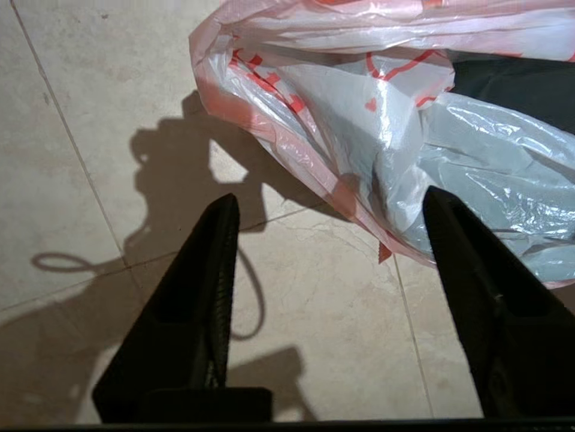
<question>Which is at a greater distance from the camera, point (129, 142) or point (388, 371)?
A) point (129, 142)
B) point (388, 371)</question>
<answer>B</answer>
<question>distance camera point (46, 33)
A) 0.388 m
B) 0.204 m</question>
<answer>A</answer>
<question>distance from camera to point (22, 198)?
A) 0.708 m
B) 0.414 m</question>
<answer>B</answer>
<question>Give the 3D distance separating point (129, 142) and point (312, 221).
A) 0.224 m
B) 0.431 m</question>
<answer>A</answer>
